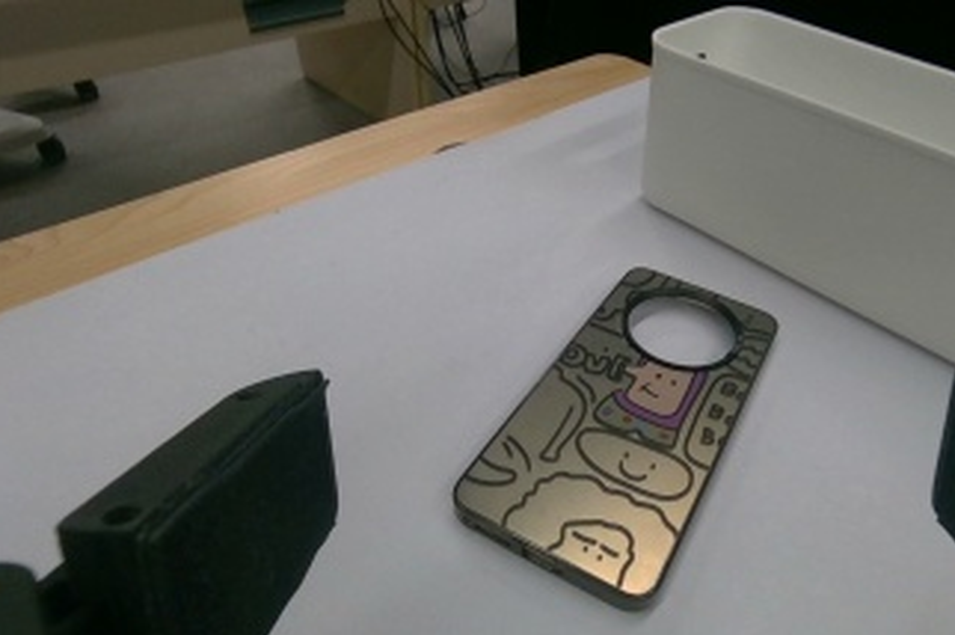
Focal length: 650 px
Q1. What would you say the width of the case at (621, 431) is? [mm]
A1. 76 mm

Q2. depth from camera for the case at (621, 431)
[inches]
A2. 9.7 in

